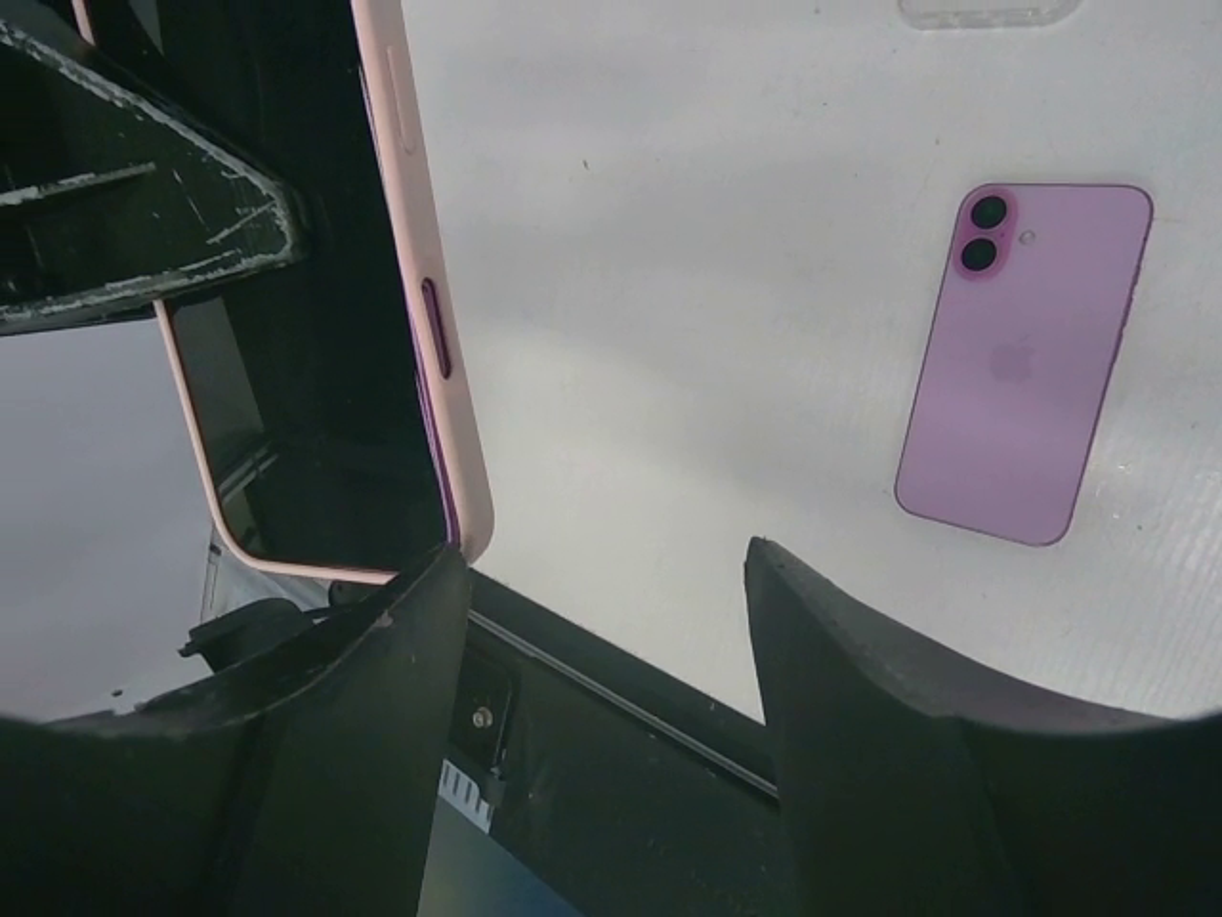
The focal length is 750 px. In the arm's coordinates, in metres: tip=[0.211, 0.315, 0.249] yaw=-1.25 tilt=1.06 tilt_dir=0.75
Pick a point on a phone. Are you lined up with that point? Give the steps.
Phone: at (1045, 256)
Spot straight below the gripper: (917, 521)
Gap right in the image: about 0.054 m
Gap up in the image: about 0.109 m
Image right, in the arm's axes = (cos(yaw), sin(yaw)) = (cos(-1.25), sin(-1.25)) = (0.315, -0.949)
Image up, in the arm's axes = (-sin(yaw), cos(yaw)) = (0.949, 0.315)
Move = gap right * image right + gap up * image up = 0.054 * (0.315, -0.949) + 0.109 * (0.949, 0.315) = (0.120, -0.017) m
Goal = tip + move = (0.211, 0.315) + (0.120, -0.017) = (0.331, 0.298) m
Distance to move = sqrt(0.120^2 + (-0.017)^2) = 0.121 m
Lined up (within 0.02 m)? 0.121 >= 0.02, so no
